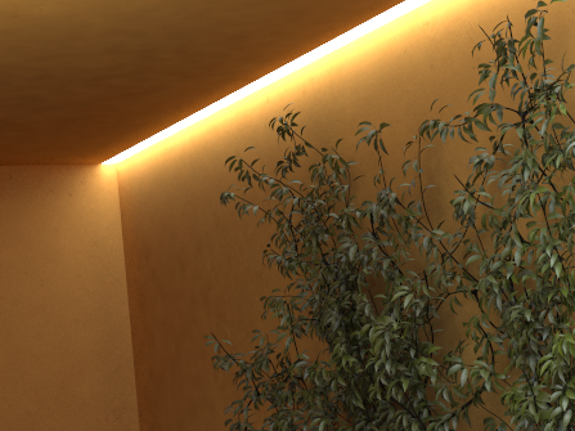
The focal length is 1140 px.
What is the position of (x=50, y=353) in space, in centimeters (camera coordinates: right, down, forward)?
(-183, 107, 869)

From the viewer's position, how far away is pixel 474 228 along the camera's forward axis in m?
5.02

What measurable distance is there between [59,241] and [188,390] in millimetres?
1692

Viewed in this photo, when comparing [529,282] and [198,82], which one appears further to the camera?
[198,82]

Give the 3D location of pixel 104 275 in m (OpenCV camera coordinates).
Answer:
(-1.45, 0.48, 9.00)

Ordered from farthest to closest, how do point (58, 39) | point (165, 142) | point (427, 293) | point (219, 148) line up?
1. point (165, 142)
2. point (219, 148)
3. point (58, 39)
4. point (427, 293)

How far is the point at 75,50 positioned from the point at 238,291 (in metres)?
2.26

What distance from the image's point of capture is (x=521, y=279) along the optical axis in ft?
16.3

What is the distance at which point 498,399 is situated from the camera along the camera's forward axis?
5.13 metres

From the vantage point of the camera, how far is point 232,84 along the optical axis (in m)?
6.78

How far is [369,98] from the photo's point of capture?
595 centimetres

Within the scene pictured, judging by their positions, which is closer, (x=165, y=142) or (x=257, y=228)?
(x=257, y=228)

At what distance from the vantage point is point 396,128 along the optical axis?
575cm

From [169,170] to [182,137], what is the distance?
335 mm

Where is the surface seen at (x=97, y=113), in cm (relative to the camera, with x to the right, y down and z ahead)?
(-120, -64, 718)

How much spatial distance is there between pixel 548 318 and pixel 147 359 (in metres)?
4.52

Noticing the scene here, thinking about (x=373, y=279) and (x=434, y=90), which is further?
(x=373, y=279)

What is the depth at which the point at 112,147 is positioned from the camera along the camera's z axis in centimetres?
842

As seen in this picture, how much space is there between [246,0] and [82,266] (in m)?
4.26

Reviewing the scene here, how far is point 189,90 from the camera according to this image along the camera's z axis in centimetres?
682

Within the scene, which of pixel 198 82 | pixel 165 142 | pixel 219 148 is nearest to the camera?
pixel 198 82

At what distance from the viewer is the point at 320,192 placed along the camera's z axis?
21.0ft

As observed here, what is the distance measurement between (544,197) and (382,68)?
160cm
